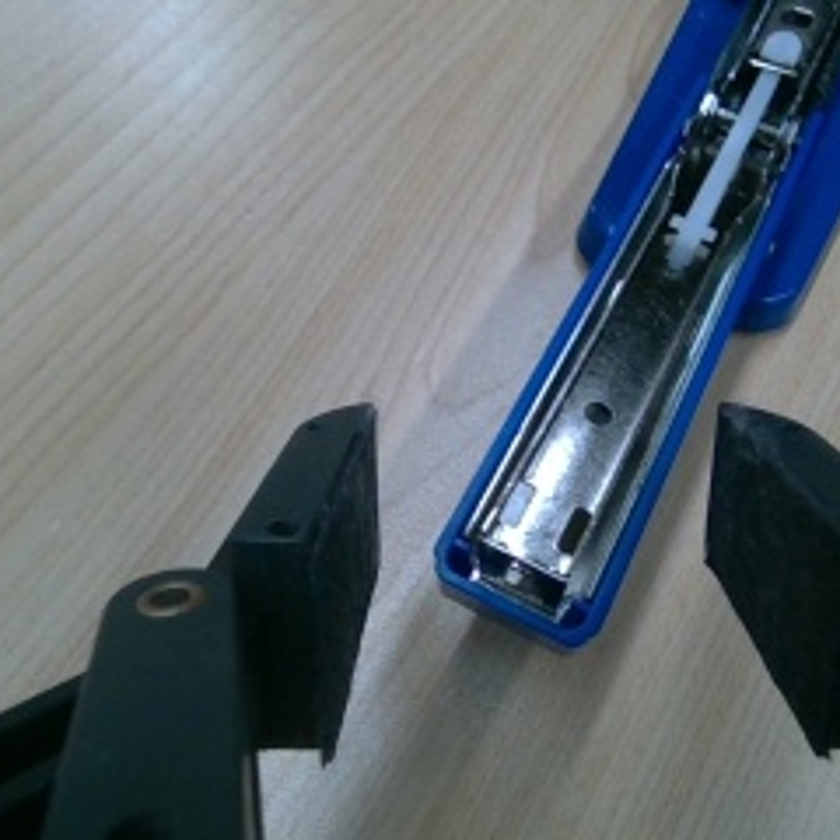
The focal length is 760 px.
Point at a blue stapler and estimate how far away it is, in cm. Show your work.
Position in the image: (782, 75)
Endpoints: (579, 243), (755, 328)
Size in the image = √((755 - 579)² + (328 - 243)²) = 195 px
True size ≈ 4.2 cm
Distance = focal length · true size / size in the image = 760 · 4.2 / 195 = 16.4 cm
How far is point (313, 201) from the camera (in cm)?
18.0
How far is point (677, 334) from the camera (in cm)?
12.4
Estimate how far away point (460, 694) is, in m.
0.132
